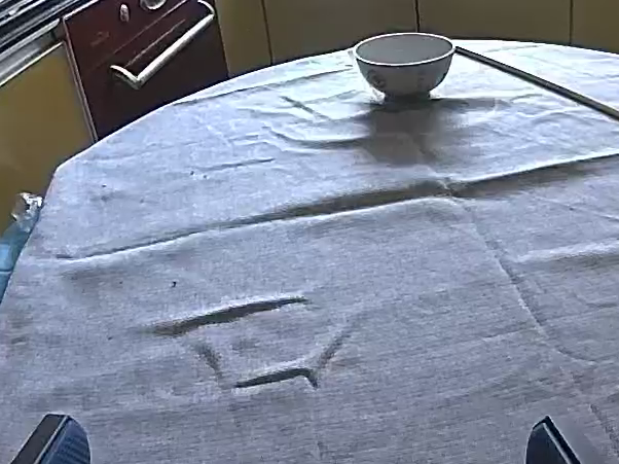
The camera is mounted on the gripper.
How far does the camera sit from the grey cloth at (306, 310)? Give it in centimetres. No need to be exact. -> 44
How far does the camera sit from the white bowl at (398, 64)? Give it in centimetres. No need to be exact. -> 65
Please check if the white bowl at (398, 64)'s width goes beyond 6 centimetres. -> yes
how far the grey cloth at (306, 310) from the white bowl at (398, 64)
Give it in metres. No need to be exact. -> 0.34
